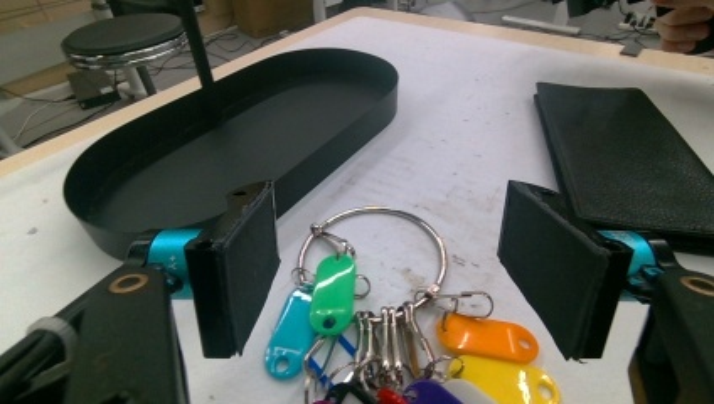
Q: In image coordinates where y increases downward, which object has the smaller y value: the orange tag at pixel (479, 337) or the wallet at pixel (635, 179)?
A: the wallet
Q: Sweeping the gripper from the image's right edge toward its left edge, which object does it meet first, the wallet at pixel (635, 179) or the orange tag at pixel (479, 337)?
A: the wallet
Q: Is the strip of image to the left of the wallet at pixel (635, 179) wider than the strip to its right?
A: yes
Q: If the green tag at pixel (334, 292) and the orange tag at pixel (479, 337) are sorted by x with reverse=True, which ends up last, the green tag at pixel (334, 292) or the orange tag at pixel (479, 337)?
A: the green tag
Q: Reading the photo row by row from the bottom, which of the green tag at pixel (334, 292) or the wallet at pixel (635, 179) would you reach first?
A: the green tag
